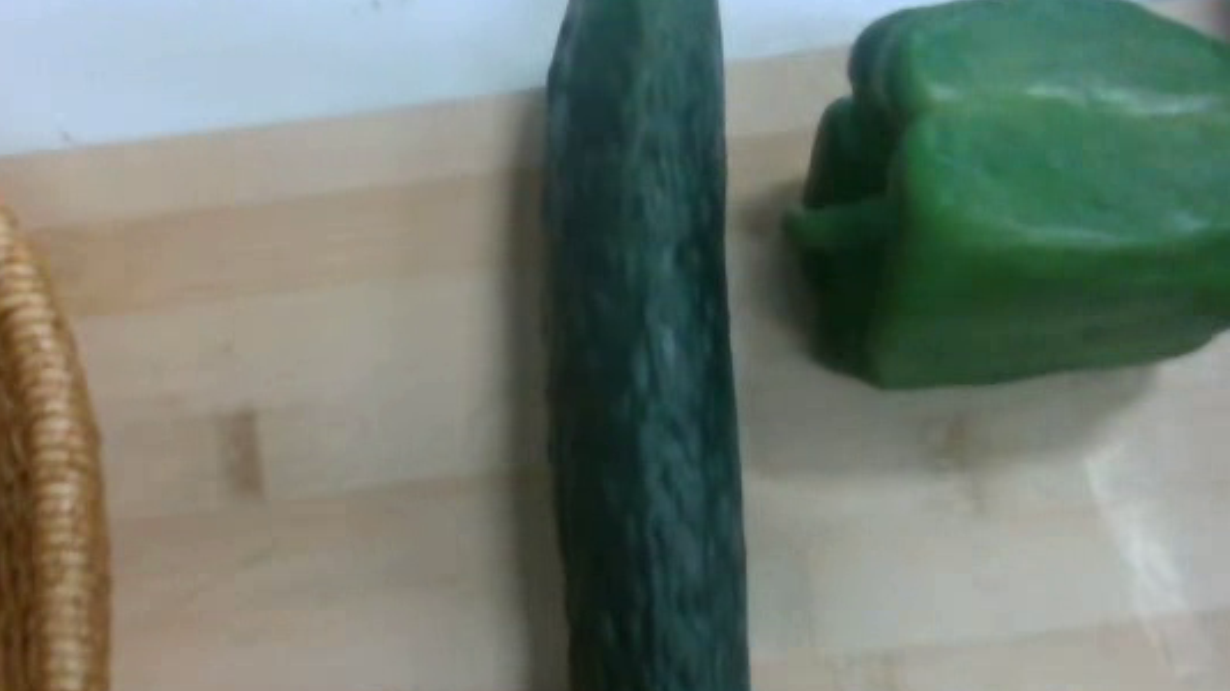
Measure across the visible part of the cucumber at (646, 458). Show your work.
Physical size ≈ 3.4 cm
Edge pixels: (551, 465), (737, 452)
Size in the image = √((737 - 551)² + (465 - 452)²) = 186 px
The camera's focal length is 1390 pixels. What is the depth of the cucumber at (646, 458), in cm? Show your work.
Depth = focal length × physical size / size in the image = 1390 × 3.4 / 186 = 25.4 cm
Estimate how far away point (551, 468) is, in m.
0.267
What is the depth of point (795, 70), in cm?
31.4
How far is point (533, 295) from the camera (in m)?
0.298
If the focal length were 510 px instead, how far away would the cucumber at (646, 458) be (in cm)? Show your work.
Depth = focal length × physical size / size in the image = 510 × 3.4 / 186 = 9.3 cm
